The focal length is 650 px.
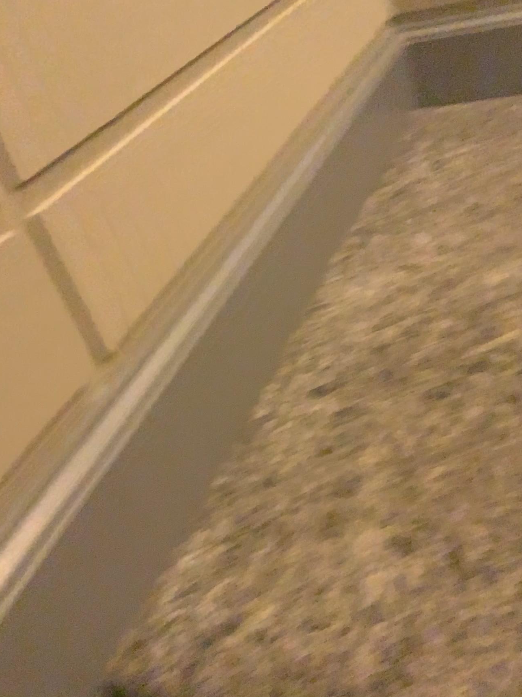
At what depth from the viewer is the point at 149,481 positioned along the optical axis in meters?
1.04

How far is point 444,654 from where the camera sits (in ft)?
2.92

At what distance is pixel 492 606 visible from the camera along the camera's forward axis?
92 centimetres

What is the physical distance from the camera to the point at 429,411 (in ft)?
4.11

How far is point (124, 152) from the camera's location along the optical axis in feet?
3.42

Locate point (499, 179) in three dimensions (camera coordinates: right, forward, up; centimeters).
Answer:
(71, 194, 51)

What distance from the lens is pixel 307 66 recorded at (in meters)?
1.68

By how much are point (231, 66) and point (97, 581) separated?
40.3 inches

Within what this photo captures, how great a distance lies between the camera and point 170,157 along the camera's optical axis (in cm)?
115

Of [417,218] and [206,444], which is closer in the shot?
[206,444]

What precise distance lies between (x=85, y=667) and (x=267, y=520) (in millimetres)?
370

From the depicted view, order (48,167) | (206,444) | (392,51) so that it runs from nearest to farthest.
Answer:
(48,167), (206,444), (392,51)

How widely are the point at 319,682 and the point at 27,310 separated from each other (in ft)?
2.14

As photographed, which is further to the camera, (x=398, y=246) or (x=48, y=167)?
(x=398, y=246)

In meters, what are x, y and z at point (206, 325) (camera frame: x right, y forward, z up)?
(-0.10, 1.20, 0.04)

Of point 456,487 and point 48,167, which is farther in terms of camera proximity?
point 456,487

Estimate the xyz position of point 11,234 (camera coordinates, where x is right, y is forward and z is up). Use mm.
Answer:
(-332, 857, 152)

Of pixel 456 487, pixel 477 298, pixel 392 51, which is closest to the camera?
pixel 456 487

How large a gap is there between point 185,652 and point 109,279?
0.58m

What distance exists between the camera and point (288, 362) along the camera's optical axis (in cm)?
148

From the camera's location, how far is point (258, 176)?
57.6 inches

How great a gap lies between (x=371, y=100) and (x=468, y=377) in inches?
45.0

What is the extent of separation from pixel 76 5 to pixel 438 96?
196 centimetres
